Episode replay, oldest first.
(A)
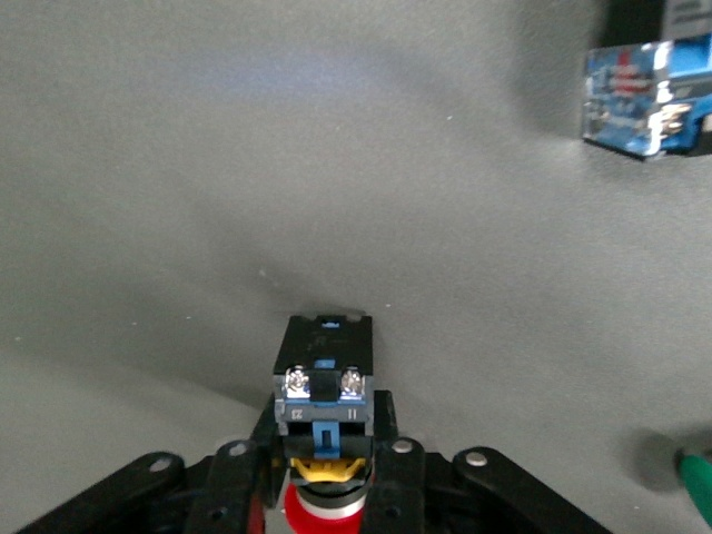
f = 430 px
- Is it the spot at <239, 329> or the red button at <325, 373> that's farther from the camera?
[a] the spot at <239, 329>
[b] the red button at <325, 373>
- a
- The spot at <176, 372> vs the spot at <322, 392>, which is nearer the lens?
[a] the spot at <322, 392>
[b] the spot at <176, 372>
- a
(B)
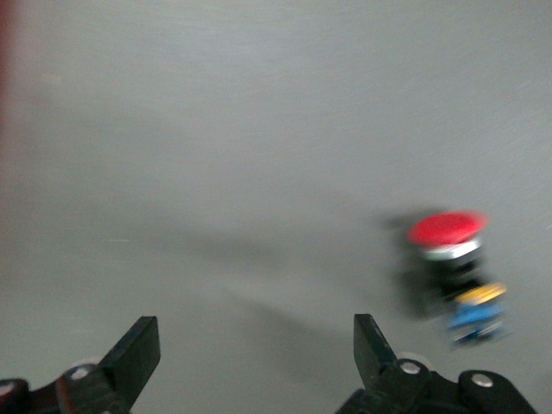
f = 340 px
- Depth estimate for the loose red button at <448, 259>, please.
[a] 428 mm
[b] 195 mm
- b
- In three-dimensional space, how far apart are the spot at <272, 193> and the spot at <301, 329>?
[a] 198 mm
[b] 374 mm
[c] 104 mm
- c
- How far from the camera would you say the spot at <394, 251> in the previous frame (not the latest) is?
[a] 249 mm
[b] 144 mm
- b
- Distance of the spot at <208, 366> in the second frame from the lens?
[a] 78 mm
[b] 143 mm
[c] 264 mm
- c
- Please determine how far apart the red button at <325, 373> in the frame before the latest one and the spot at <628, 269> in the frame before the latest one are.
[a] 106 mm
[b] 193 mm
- a
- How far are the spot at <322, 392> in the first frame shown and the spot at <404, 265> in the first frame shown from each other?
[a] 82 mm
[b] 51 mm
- b
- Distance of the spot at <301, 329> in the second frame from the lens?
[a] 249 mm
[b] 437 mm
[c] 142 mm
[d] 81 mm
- a
